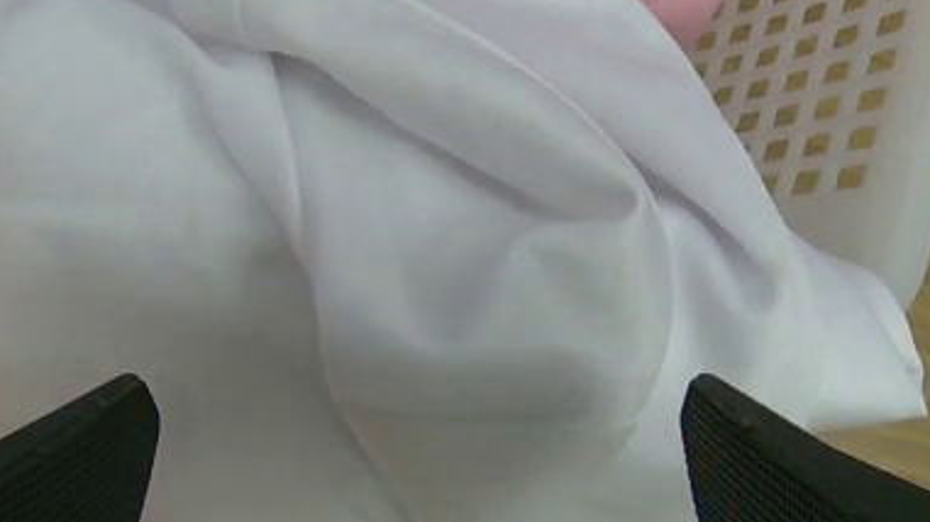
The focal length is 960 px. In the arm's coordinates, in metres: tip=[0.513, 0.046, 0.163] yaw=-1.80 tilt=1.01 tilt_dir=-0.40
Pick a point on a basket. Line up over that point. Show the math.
Basket: pixel (845, 59)
Going straight down, the gripper lands at: (389, 396)
Offset right in the picture: about 0.126 m
Offset up in the picture: about 0.084 m
Picture right, in the arm's axes = (cos(yaw), sin(yaw)) = (cos(-1.80), sin(-1.80)) = (-0.227, -0.974)
Picture up, in the arm's axes = (-sin(yaw), cos(yaw)) = (0.974, -0.227)
Move = offset right * picture right + offset up * picture up = 0.126 * (-0.227, -0.974) + 0.084 * (0.974, -0.227) = (0.053, -0.142) m
Goal = tip + move = (0.513, 0.046) + (0.053, -0.142) = (0.566, -0.096) m
Distance to move = sqrt(0.053^2 + (-0.142)^2) = 0.152 m
Lined up before moving (within 0.02 m)? 0.152 >= 0.02, so no
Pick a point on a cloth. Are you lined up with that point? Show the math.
Cloth: pixel (416, 223)
Going straight down, the gripper lands at: (389, 396)
Offset right in the picture: about 0.003 m
Offset up in the picture: about 0.030 m
Picture right, in the arm's axes = (cos(yaw), sin(yaw)) = (cos(-1.80), sin(-1.80)) = (-0.227, -0.974)
Picture up, in the arm's axes = (-sin(yaw), cos(yaw)) = (0.974, -0.227)
Move = offset right * picture right + offset up * picture up = 0.003 * (-0.227, -0.974) + 0.030 * (0.974, -0.227) = (0.029, -0.010) m
Goal = tip + move = (0.513, 0.046) + (0.029, -0.010) = (0.542, 0.036) m
Distance to move = sqrt(0.029^2 + (-0.010)^2) = 0.031 m
Lined up (within 0.02 m)? 0.031 >= 0.02, so no
